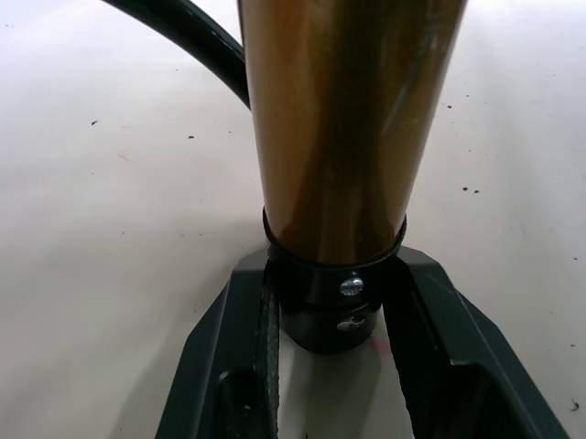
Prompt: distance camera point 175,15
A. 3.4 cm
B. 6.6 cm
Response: B.

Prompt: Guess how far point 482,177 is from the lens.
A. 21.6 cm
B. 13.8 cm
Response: B.

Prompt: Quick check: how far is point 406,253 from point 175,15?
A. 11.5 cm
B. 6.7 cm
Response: B.

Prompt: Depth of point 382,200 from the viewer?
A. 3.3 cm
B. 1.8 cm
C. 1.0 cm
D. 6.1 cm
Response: D.

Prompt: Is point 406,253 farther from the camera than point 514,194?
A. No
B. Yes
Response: A.

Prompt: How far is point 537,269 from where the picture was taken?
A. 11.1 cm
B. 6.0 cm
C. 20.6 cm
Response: A.

